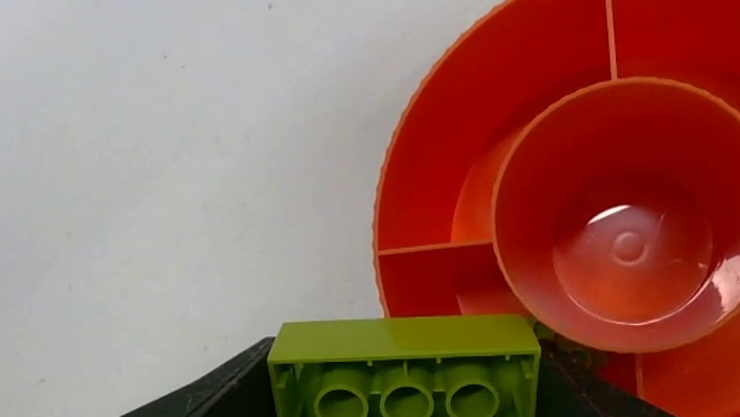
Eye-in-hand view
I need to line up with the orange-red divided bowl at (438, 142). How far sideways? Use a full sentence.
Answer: The side offset from the fingertips to the orange-red divided bowl at (438, 142) works out to 0.010 m to the right.
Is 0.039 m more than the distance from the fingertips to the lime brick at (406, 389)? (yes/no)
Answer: yes
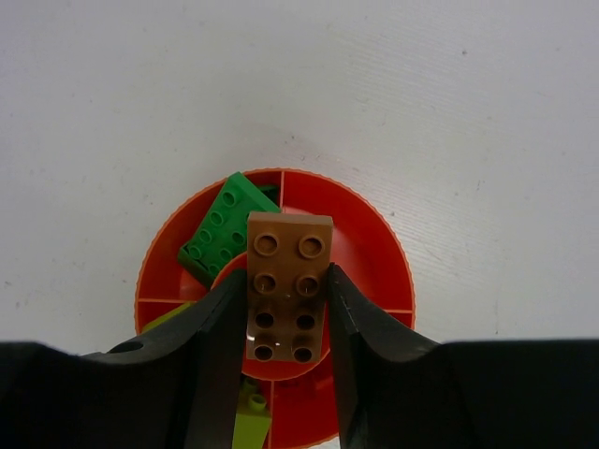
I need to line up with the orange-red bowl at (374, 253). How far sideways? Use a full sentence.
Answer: The side offset from the fingertips to the orange-red bowl at (374, 253) works out to 0.049 m to the right.
